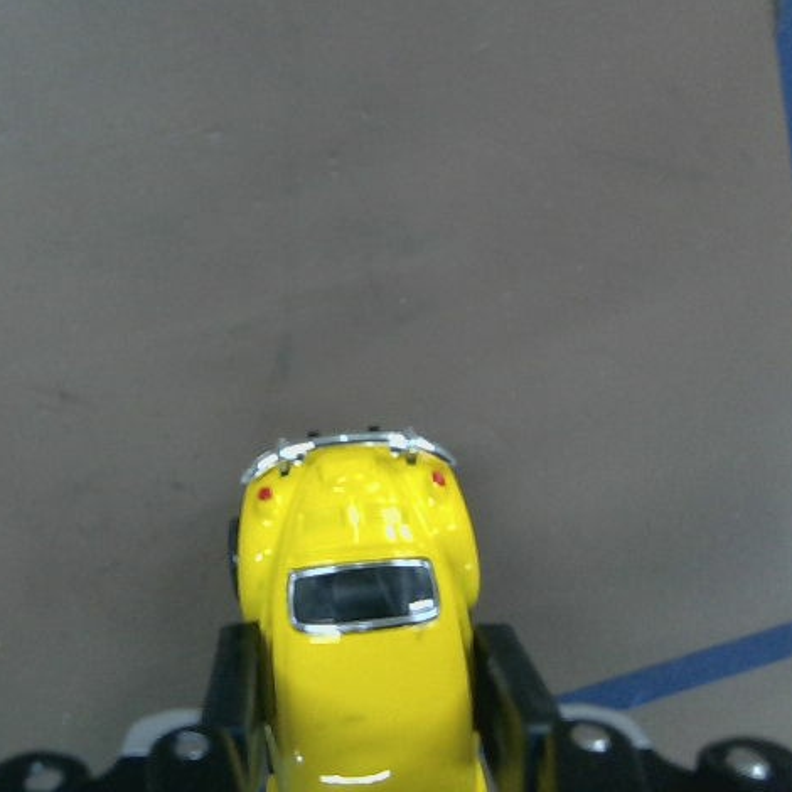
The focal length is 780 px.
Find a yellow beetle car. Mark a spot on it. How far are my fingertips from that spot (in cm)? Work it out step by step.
Where the fingertips would meet: pixel (367, 675), depth ≈ 16.0 cm
Yellow beetle car: pixel (351, 538), depth ≈ 14.1 cm
Forward = object depth - fingertip depth = 14.1 - 16.0 = -1.9 cm
Right of the fingertips ≈ -0.4 cm
Down from the fingertips ≈ -3.2 cm
Straight-line distance = sqrt(forward^2 + right^2 + down^2) = sqrt((-1.9)^2 + (-0.4)^2 + (-3.2)^2) = 3.7 cm
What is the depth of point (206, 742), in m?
0.112
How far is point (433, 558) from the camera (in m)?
0.141
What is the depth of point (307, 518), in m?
0.145
